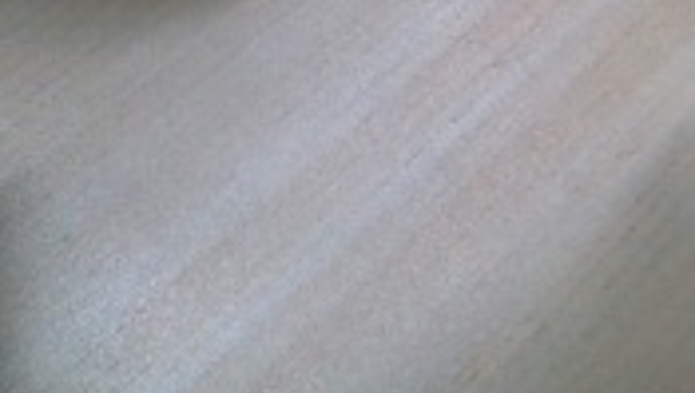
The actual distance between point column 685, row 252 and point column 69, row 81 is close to 8 cm.
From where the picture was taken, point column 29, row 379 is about 9 cm away.
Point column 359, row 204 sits 10 cm from the camera.
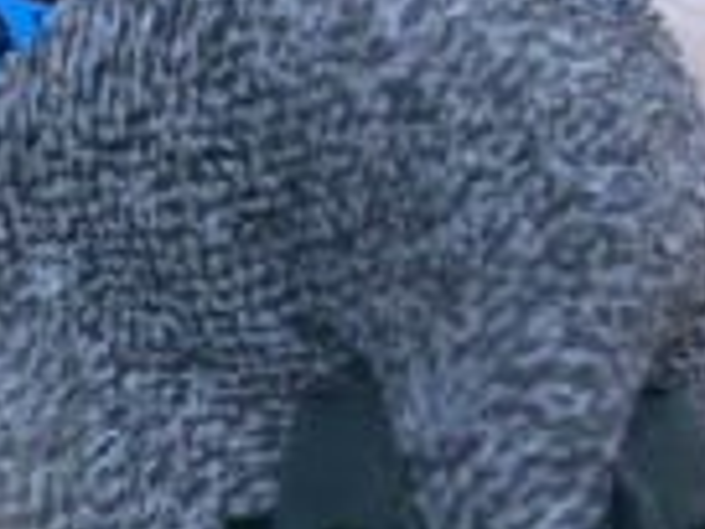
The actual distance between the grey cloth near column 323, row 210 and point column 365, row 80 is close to 1 cm.
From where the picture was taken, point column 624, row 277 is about 8 cm away.
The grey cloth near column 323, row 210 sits 9 cm from the camera.
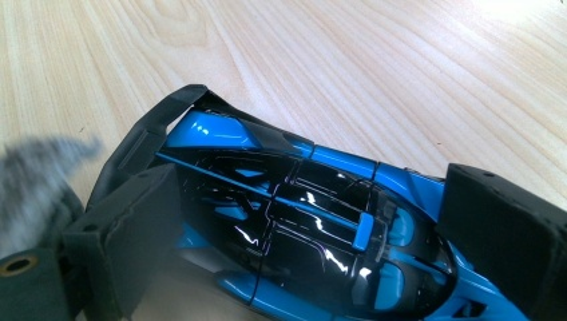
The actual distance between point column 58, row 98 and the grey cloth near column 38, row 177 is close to 5 cm.
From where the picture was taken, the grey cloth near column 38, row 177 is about 14 cm away.
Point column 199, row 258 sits 9 cm from the camera.
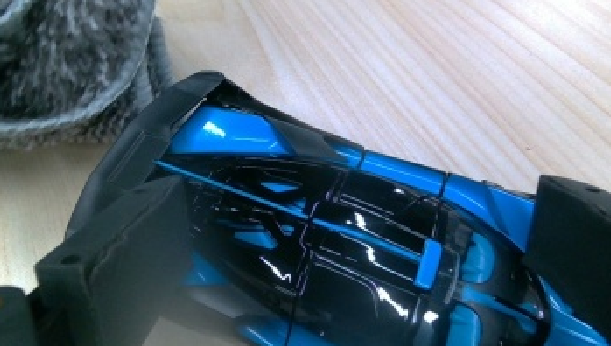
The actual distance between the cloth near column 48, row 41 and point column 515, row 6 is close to 18 cm.
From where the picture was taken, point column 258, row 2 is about 18 cm away.
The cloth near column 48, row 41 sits 11 cm from the camera.
